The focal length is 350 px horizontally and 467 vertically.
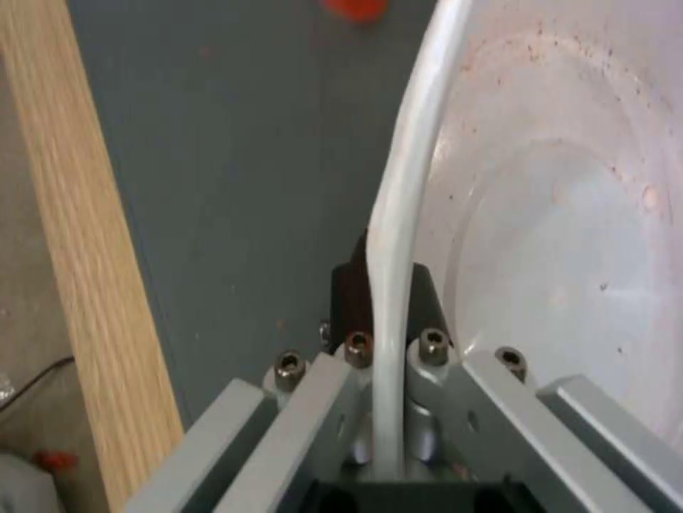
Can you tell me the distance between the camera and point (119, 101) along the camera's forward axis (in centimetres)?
18.6

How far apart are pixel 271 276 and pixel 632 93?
0.606 ft

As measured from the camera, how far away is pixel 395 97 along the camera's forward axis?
0.22 m

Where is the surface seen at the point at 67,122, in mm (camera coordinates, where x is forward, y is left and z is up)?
(179, 143, 52)

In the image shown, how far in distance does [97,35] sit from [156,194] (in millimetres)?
82

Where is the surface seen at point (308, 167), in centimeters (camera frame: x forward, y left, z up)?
(19.9, 1.9, 3.9)

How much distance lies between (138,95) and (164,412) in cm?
12.8

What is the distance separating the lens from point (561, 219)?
0.17 m

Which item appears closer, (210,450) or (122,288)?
(210,450)

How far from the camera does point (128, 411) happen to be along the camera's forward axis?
0.501 feet

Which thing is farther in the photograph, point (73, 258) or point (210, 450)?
point (73, 258)

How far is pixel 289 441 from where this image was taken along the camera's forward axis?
0.219 feet

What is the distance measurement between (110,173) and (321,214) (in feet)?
0.36

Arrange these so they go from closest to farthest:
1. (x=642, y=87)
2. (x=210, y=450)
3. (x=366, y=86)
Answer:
(x=210, y=450) < (x=642, y=87) < (x=366, y=86)

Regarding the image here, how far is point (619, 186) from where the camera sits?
164 mm

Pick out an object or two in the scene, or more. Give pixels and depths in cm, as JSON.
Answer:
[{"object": "bowl", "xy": [568, 235], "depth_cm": 16.8}]

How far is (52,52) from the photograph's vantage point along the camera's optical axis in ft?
0.61

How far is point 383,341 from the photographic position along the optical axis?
0.09 m
